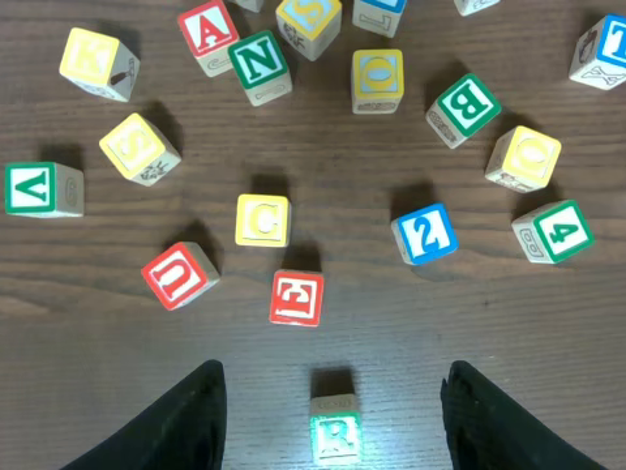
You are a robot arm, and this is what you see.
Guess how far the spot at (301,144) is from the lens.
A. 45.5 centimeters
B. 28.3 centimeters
B

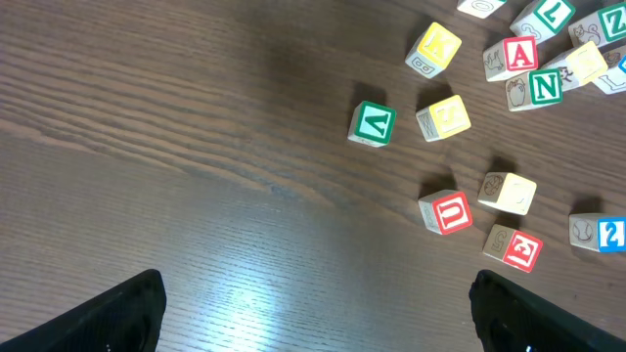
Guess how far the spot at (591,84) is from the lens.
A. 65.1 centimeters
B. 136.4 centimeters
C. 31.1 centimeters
C

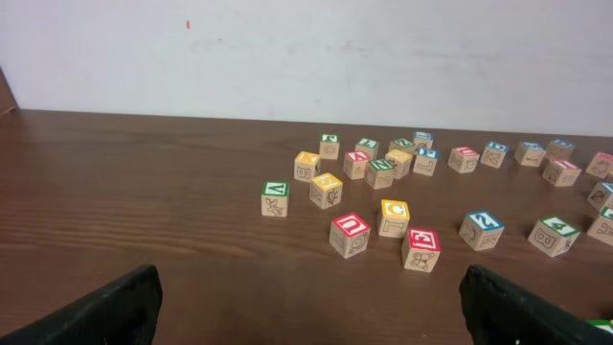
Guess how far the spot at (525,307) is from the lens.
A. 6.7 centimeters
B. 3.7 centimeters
A

